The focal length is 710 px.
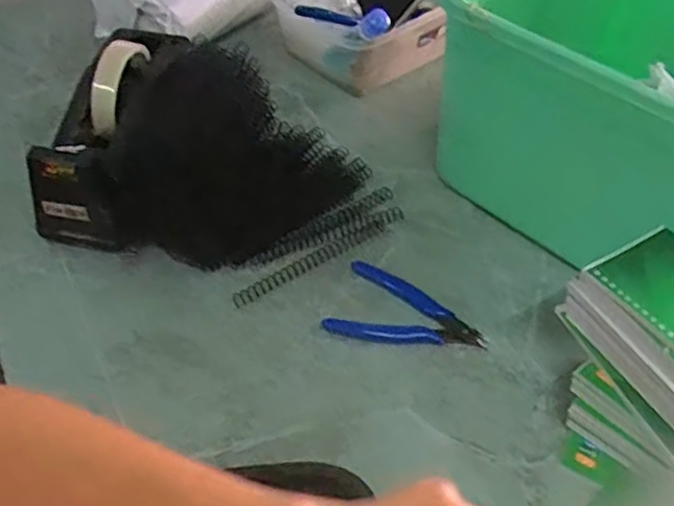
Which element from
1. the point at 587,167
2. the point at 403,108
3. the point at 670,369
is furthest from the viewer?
the point at 403,108

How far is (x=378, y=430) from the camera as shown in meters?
0.502

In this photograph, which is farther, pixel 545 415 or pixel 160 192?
pixel 160 192

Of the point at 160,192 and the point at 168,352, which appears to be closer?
the point at 168,352

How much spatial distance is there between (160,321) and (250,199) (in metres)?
0.149

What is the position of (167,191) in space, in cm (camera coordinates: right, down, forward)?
(-14.9, -5.4, 62.1)

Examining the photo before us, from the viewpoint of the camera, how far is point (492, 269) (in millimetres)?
619

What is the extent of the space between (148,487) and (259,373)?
22.9 centimetres

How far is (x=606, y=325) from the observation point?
464 millimetres

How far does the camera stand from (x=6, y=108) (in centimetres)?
81.7

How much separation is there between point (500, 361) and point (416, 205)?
188 millimetres

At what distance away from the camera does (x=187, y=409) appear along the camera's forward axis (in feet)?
1.678

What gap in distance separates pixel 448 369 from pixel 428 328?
0.038 meters

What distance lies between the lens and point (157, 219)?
62.6 centimetres

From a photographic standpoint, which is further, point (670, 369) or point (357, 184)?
point (357, 184)

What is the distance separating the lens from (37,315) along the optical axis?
595 millimetres

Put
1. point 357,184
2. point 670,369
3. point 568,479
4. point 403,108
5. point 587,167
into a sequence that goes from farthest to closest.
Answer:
1. point 403,108
2. point 357,184
3. point 587,167
4. point 568,479
5. point 670,369

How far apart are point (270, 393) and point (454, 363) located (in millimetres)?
142

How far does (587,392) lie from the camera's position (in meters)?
0.481

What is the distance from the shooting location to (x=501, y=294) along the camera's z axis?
593 millimetres

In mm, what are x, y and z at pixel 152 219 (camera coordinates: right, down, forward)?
(-164, -30, 624)

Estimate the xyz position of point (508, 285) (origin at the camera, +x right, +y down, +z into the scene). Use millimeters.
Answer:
(145, 28, 602)
